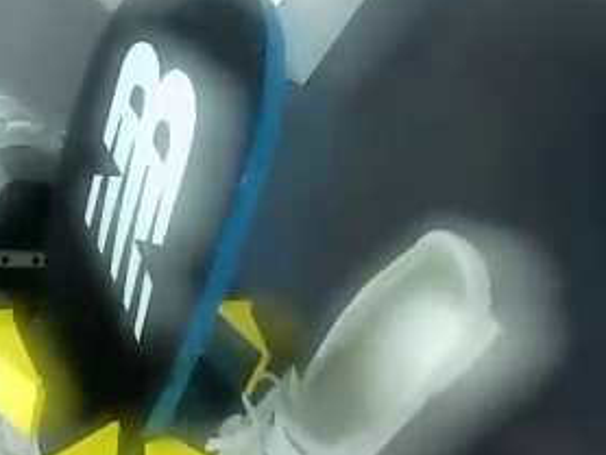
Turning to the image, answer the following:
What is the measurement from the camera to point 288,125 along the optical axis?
1.531 feet

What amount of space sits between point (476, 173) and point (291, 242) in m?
0.18

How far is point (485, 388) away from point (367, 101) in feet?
0.91

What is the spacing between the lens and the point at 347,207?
414mm

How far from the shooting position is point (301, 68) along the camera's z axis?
463mm

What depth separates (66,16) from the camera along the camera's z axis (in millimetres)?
737

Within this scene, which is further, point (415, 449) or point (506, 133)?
point (506, 133)

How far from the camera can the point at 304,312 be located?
1.299ft

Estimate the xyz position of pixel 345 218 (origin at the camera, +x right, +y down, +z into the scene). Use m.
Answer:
(0.038, -0.008, 0.412)

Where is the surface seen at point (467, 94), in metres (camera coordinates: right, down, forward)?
(0.164, -0.122, 0.407)

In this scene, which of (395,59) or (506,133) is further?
(395,59)

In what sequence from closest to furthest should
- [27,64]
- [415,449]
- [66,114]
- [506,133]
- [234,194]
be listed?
[234,194] < [415,449] < [506,133] < [66,114] < [27,64]

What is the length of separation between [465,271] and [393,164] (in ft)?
0.59

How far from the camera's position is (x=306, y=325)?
39.1 centimetres

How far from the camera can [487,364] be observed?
1.085 ft

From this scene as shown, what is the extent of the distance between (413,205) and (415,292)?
0.358ft

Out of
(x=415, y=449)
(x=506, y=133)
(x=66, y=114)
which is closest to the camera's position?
(x=415, y=449)

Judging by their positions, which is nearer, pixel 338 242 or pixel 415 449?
pixel 415 449

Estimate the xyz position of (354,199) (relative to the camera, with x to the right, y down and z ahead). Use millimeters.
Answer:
(47, -25, 415)

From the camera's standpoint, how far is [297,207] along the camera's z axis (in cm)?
43.2

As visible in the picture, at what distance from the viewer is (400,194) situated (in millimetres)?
402

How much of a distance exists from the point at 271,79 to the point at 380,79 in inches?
15.11

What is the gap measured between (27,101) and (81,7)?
213 mm
